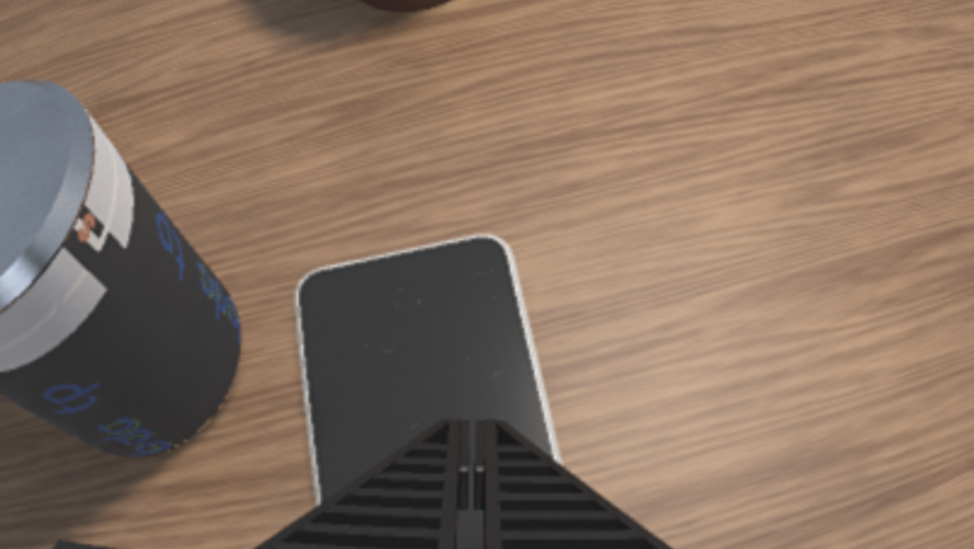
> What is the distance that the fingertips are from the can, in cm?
Approximately 9.9 cm.
